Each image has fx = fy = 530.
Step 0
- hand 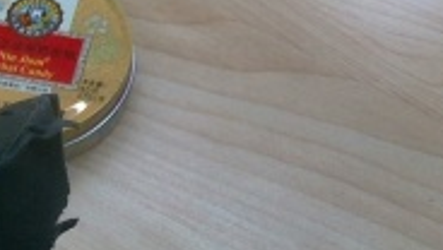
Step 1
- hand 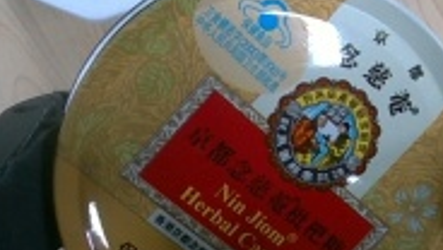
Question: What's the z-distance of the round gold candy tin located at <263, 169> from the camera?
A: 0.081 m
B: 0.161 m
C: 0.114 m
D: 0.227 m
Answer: A

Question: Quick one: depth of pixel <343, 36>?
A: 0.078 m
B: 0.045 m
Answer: A

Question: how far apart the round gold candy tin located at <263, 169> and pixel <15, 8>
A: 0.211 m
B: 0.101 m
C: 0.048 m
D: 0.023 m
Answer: A

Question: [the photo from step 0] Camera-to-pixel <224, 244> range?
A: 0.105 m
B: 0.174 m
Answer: B

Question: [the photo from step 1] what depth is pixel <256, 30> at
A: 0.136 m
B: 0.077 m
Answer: B

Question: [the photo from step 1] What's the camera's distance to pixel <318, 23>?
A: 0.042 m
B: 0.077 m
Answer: B

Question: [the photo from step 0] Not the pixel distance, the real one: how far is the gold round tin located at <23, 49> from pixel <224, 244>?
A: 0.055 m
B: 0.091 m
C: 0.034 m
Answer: B

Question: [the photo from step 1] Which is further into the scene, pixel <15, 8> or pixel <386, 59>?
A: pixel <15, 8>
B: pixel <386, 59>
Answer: A

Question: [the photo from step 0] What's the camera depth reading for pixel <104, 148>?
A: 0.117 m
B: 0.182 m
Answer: B

